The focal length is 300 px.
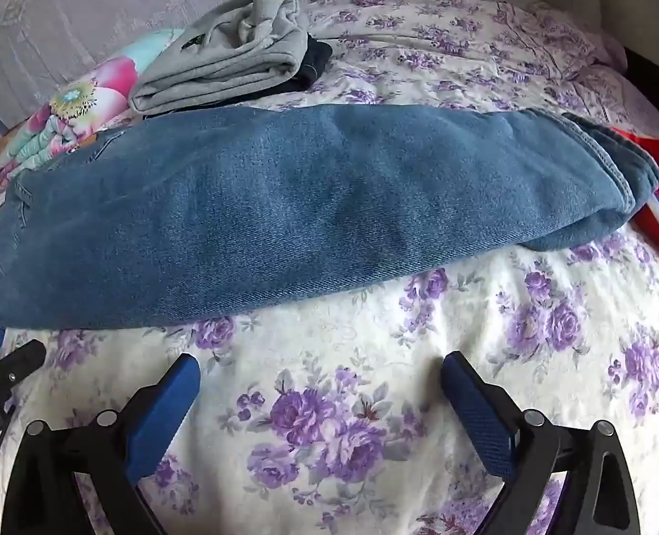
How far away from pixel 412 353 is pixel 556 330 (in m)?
0.07

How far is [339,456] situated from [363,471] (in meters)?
0.01

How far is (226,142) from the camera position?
0.449 feet

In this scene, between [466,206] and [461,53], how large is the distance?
1.223 ft

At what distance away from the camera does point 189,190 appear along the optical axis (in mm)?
125

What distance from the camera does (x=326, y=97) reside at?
235mm

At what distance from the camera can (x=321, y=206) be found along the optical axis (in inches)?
4.82

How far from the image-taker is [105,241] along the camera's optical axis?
4.69 inches

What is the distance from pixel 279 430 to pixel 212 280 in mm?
64

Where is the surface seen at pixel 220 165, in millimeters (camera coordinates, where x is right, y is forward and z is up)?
(-52, 129, 49)

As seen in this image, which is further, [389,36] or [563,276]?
[389,36]

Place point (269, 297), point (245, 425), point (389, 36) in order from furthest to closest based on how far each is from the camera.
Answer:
point (389, 36) → point (269, 297) → point (245, 425)

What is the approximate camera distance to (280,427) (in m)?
0.09

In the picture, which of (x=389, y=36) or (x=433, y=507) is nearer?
(x=433, y=507)

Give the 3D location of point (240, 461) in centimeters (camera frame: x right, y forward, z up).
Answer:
(-3.1, 8.4, -6.8)

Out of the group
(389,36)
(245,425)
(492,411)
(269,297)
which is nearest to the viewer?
(492,411)

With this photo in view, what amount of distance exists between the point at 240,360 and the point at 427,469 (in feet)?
0.26

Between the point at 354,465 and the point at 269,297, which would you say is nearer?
the point at 354,465

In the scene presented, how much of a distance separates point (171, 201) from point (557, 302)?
0.18m

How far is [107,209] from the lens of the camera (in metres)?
0.13

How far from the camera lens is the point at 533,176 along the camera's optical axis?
0.402 ft

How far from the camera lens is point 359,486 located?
0.08 metres

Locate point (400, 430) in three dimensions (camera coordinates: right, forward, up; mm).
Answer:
(25, 90, -56)
